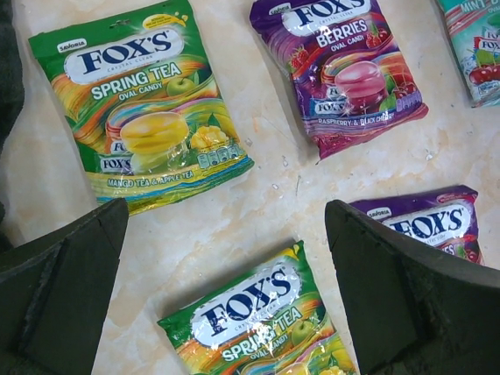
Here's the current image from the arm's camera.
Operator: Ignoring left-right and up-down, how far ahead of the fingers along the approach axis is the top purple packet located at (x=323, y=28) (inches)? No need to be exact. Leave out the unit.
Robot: 8
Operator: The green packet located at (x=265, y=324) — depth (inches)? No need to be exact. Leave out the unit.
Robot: 11
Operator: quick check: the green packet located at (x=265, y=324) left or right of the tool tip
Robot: right
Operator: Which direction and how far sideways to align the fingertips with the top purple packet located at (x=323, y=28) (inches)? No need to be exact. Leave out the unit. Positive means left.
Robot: -3
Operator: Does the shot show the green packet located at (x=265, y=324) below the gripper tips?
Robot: yes
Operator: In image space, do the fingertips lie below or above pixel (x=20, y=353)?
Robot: above
